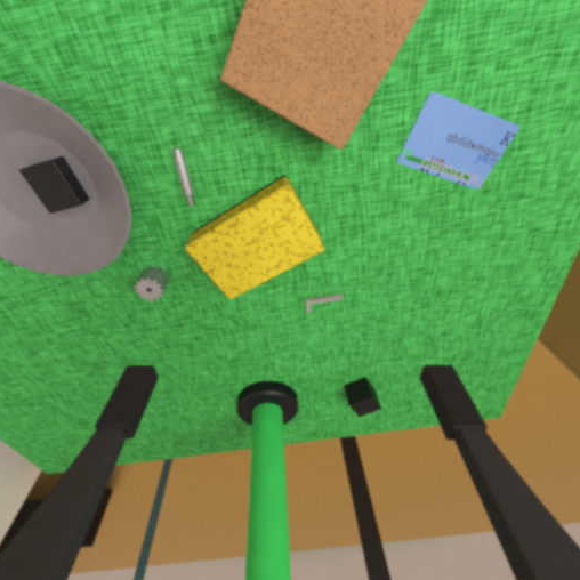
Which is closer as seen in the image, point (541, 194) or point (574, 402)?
point (541, 194)

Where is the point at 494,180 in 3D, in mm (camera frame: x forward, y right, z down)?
(284, 186, -99)

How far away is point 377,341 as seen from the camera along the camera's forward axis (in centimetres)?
39.6

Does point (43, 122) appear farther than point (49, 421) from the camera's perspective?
No

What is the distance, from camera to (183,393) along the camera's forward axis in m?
0.432

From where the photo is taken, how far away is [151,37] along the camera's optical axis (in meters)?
0.208

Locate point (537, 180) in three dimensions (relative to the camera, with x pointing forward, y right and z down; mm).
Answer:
(287, 226, -99)

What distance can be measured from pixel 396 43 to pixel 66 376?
49.8 cm

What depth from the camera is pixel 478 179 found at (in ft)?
0.924

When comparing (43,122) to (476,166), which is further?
(476,166)

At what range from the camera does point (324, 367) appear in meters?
0.418

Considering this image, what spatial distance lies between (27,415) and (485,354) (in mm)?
668

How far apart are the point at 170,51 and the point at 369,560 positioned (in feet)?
5.470

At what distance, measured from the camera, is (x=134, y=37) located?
0.207m

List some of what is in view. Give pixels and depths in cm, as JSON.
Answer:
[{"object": "block", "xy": [55, 184], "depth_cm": 23.8}, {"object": "gear", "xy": [152, 283], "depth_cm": 29.4}, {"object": "sponge", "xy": [256, 239], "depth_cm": 26.3}, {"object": "card", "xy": [456, 141], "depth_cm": 26.1}, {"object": "plate", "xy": [9, 204], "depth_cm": 26.0}, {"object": "box", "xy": [323, 42], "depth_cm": 18.7}]

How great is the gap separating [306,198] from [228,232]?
0.079m

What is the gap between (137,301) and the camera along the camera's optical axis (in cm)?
33.4

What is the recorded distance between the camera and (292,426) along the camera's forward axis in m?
0.499
